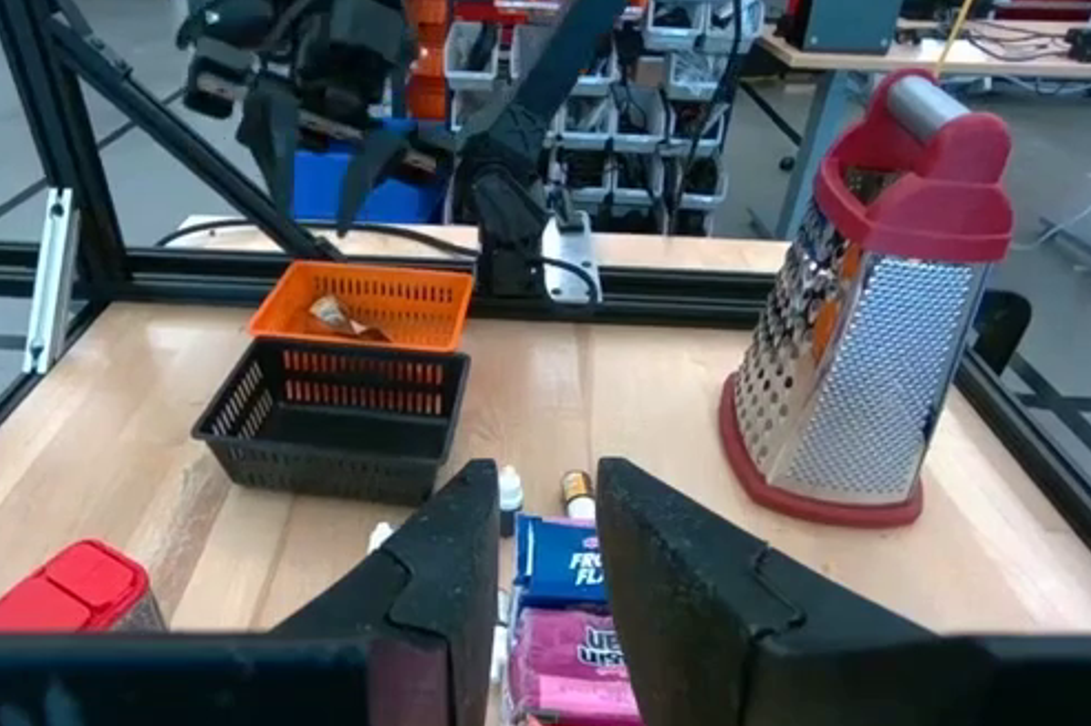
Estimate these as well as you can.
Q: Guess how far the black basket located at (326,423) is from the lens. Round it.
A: approx. 52 cm
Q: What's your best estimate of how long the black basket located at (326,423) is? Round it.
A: approx. 16 cm
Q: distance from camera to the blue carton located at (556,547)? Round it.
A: approx. 27 cm
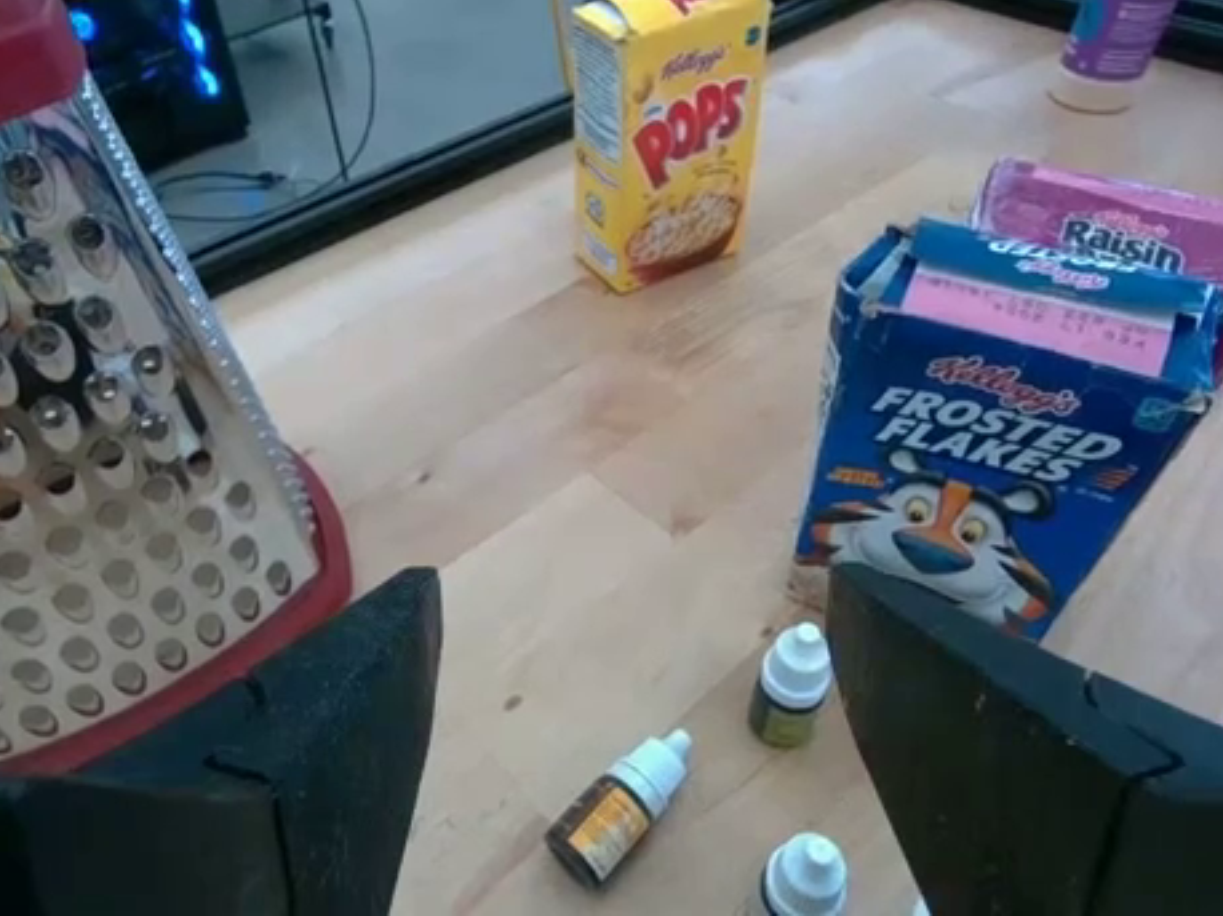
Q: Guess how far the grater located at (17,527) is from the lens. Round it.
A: approx. 21 cm
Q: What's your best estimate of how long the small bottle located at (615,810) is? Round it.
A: approx. 5 cm
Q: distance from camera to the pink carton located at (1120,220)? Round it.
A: approx. 22 cm
